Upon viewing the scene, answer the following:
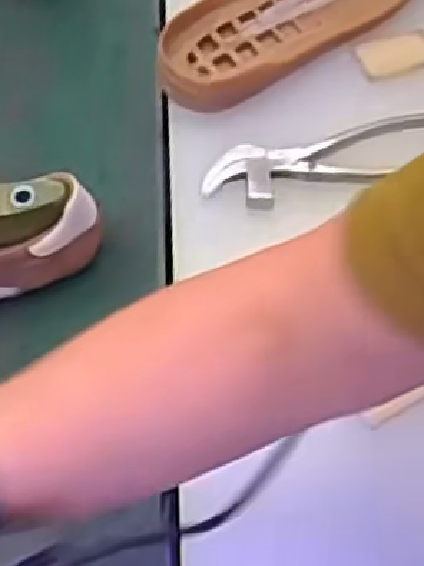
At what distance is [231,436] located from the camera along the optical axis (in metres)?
0.427

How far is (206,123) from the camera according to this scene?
679 mm

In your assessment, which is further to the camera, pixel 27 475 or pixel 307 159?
pixel 307 159

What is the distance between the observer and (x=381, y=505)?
54.6cm

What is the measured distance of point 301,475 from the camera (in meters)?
0.540

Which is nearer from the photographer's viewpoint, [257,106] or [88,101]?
[257,106]

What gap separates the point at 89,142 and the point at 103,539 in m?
0.412

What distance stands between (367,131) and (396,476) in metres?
0.245

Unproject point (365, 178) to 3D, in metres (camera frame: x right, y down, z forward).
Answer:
(0.104, -0.072, 0.653)

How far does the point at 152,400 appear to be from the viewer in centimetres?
41.0

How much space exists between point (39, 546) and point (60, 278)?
31.8 centimetres

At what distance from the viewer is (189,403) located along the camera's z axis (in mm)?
411

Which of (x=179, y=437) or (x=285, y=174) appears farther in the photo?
(x=285, y=174)

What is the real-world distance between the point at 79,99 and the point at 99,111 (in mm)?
20

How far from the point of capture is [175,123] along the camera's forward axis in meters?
0.682

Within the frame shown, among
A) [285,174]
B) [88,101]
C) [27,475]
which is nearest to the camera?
[27,475]

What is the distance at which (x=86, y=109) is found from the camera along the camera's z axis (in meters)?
0.758

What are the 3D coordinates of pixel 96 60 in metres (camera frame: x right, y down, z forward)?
(-0.096, -0.185, 0.775)

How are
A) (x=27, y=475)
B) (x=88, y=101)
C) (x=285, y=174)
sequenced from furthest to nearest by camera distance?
1. (x=88, y=101)
2. (x=285, y=174)
3. (x=27, y=475)

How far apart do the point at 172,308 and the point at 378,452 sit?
0.178 meters

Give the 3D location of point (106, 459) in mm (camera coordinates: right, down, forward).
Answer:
(-46, 76, 414)

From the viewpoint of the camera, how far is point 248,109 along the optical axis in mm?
681

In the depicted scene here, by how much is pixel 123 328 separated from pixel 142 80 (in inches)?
15.42
